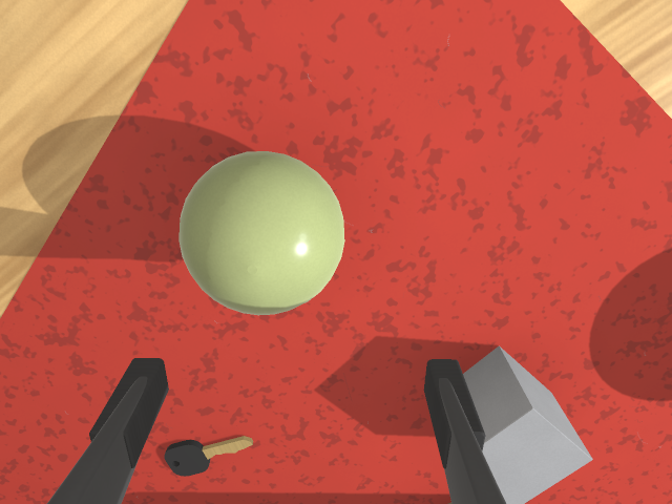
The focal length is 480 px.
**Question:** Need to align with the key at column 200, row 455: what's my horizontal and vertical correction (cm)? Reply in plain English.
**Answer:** Just 6 cm left and 10 cm down.

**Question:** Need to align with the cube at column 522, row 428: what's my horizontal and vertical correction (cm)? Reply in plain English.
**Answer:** Just 9 cm right and 5 cm down.

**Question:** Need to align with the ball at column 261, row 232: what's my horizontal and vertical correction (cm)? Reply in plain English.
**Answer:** Just 1 cm left and 4 cm up.

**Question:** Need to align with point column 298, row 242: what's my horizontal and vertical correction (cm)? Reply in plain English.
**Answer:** Just 0 cm right and 4 cm up.

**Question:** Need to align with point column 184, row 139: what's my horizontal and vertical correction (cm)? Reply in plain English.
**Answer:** Just 5 cm left and 6 cm up.

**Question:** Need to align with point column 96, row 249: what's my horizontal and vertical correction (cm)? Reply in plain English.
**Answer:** Just 9 cm left and 1 cm up.

